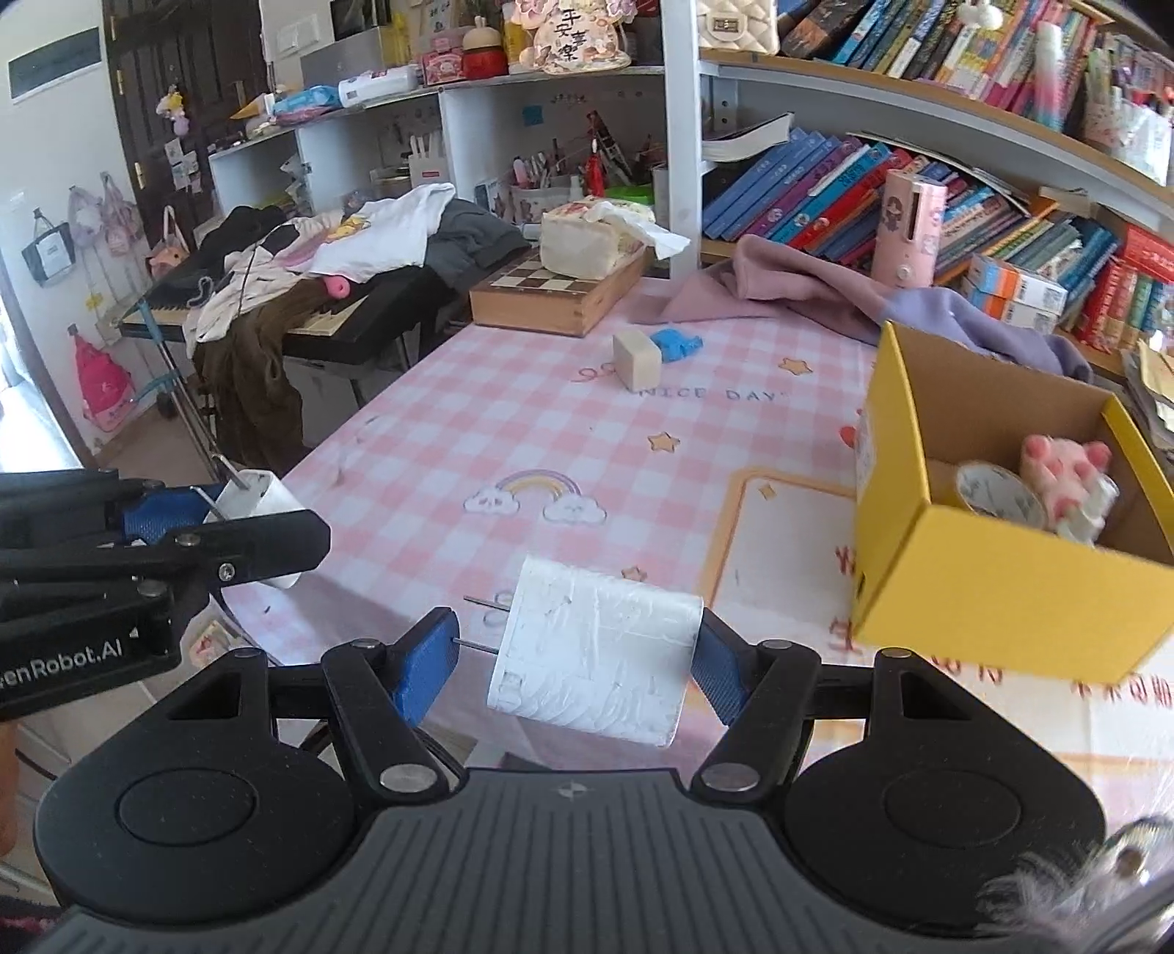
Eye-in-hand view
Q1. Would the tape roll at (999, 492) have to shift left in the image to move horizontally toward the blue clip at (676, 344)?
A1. yes

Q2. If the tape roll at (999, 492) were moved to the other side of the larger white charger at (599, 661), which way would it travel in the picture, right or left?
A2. left

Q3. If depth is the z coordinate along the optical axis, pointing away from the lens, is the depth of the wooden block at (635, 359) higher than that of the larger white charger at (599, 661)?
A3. yes

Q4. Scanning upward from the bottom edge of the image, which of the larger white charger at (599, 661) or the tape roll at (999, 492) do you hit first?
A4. the larger white charger

